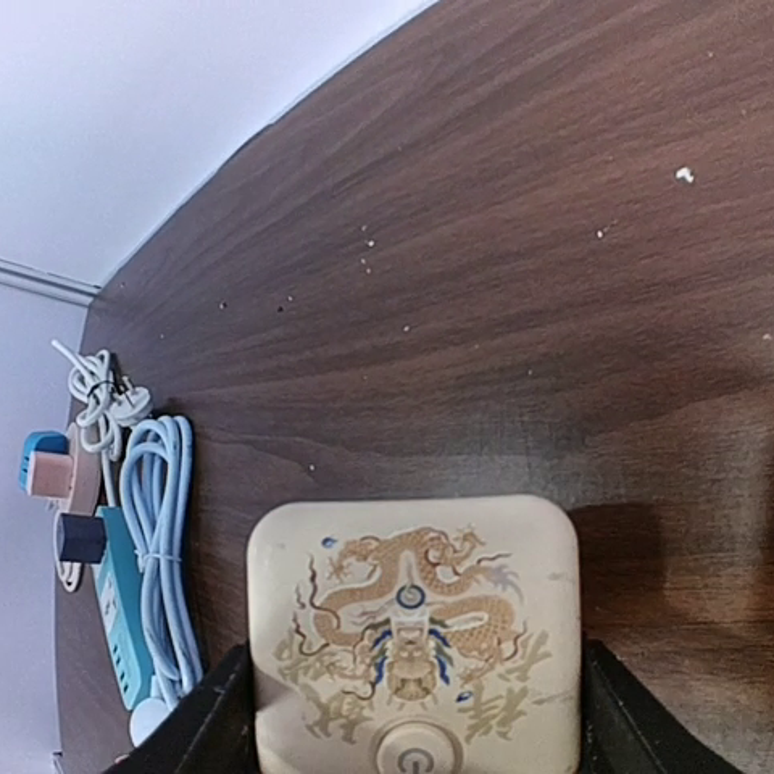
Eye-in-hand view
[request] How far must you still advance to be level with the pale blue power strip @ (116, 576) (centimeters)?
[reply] 17.7 cm from the fingertips.
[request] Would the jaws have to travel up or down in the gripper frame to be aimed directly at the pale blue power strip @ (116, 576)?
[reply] For pointing at the pale blue power strip @ (116, 576), the required vertical shift in gripper coordinates is down.
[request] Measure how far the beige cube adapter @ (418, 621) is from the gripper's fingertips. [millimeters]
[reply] Around 20 mm to the beige cube adapter @ (418, 621).
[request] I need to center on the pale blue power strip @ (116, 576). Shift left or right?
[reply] Easy: left.
